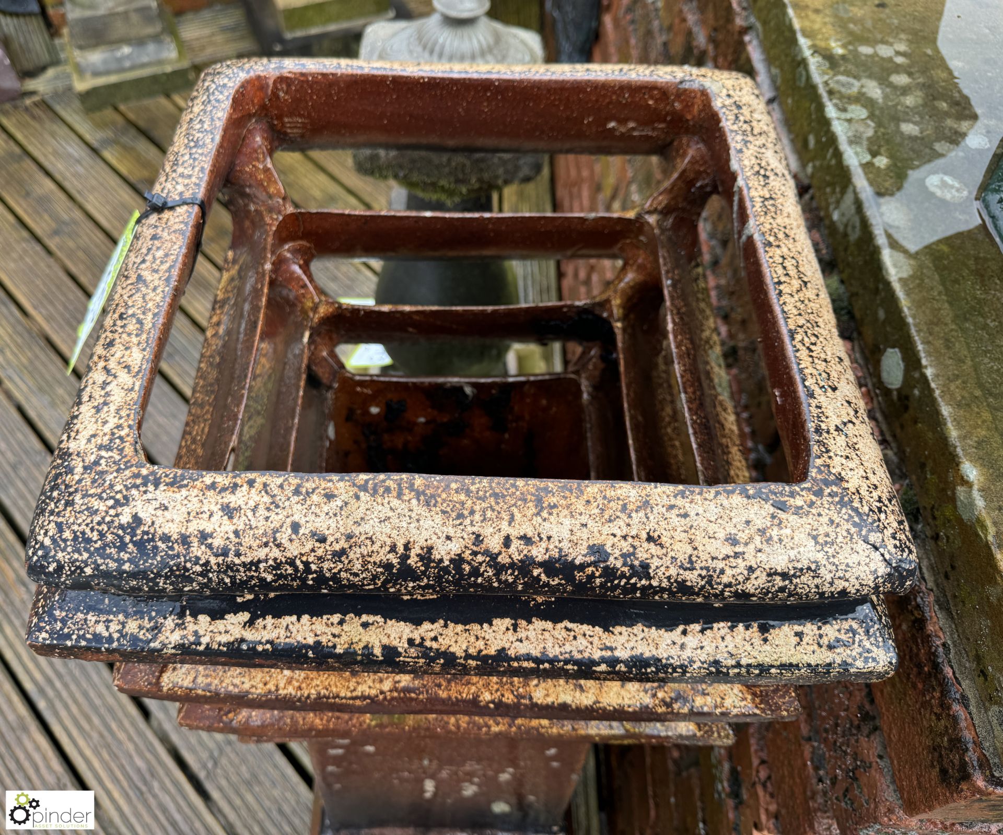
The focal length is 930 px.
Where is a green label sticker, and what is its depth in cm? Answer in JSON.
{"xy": [102, 290], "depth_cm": 53.3}
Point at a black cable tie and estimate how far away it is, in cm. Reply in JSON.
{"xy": [165, 203], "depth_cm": 47.8}
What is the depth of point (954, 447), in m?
0.487
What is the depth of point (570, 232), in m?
0.653
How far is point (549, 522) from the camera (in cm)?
39.1
